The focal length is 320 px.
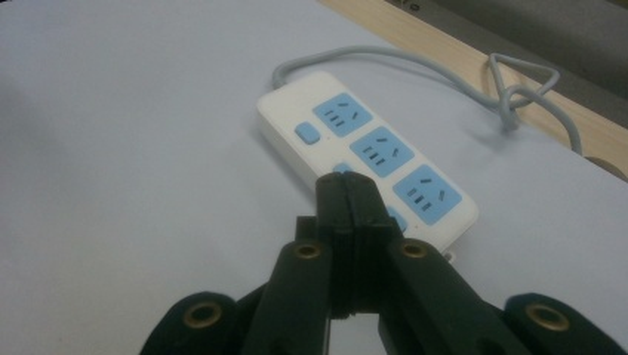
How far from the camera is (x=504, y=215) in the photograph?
9.40 inches

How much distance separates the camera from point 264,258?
0.690 feet

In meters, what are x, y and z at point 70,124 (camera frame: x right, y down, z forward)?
(-0.196, -0.042, 0.258)

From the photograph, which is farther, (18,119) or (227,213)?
(18,119)

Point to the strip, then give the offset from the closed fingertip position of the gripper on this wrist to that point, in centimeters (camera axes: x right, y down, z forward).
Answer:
[366,151], offset (2.8, -2.4, 11.1)

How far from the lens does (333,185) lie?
0.364ft

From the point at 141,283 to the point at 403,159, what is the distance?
0.613ft

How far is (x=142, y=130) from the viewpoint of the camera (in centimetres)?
25.9

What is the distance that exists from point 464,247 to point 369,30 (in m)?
0.270

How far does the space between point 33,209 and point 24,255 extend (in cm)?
3.3

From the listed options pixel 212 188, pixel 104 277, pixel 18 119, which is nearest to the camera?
pixel 104 277

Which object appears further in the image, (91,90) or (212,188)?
(91,90)

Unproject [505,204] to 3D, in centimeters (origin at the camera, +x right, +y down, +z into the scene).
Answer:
(14.6, 2.1, 24.4)

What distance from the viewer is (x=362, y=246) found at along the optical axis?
0.081 metres

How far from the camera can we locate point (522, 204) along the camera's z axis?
0.245 meters

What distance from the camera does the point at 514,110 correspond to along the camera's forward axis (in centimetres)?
28.7

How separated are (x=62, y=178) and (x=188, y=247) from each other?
0.112 m

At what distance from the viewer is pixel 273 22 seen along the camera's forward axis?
348 mm
